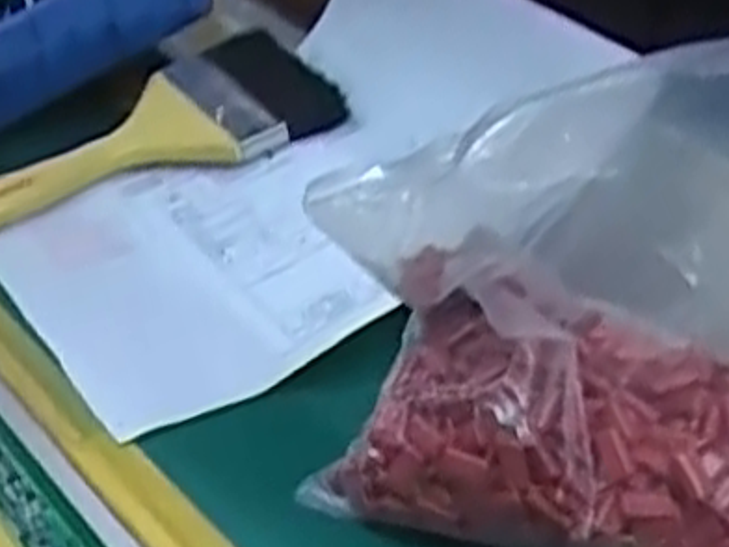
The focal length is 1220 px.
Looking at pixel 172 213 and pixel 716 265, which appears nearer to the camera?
pixel 716 265

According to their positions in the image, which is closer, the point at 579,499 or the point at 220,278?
the point at 579,499

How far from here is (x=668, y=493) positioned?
39.8 cm

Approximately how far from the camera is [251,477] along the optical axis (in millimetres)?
464

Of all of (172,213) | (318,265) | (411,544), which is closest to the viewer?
(411,544)

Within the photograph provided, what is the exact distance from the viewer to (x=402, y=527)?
435 mm

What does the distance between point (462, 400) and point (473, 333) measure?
30 mm

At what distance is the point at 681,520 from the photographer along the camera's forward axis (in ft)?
1.303

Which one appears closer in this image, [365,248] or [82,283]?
[365,248]

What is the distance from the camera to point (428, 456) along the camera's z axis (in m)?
0.416

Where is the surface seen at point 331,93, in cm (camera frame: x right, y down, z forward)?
(-1.6, -8.7, 59.1)

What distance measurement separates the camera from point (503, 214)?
1.313ft

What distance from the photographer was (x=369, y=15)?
0.651m

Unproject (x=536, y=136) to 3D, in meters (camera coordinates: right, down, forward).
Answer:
(0.053, -0.043, 0.387)

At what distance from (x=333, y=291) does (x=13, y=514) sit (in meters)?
0.161

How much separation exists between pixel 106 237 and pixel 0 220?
58mm

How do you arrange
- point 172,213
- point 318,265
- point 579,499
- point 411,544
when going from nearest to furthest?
point 579,499 → point 411,544 → point 318,265 → point 172,213

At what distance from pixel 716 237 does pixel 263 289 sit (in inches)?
8.26

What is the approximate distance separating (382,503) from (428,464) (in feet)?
0.086

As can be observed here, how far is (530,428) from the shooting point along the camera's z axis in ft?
1.308

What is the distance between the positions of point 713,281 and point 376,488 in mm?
131

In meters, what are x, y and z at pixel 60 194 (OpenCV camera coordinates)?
(-0.151, -0.040, 0.596)

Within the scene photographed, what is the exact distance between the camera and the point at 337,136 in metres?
0.600
